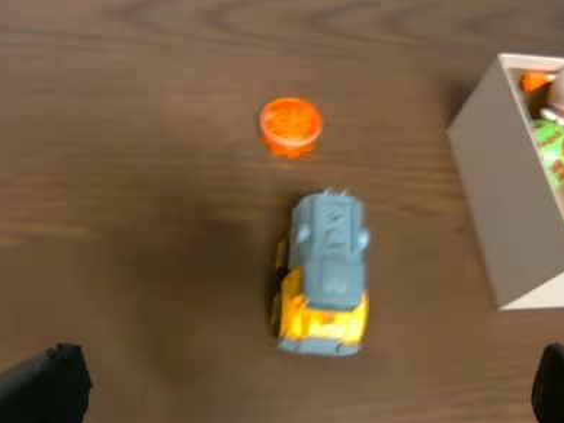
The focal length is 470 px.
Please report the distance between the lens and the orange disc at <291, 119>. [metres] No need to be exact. ~0.42 m
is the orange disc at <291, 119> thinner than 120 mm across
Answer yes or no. Yes
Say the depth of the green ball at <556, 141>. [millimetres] ~395 mm
